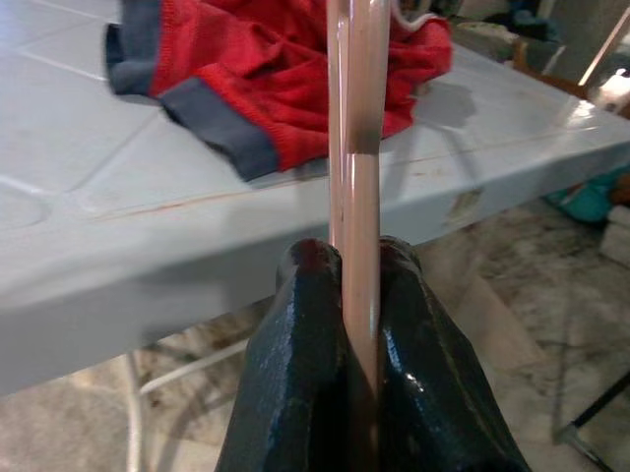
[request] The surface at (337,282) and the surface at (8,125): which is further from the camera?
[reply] the surface at (8,125)
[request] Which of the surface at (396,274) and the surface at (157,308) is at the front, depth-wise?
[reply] the surface at (396,274)
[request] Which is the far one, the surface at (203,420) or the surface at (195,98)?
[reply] the surface at (203,420)
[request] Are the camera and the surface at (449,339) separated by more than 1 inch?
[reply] yes
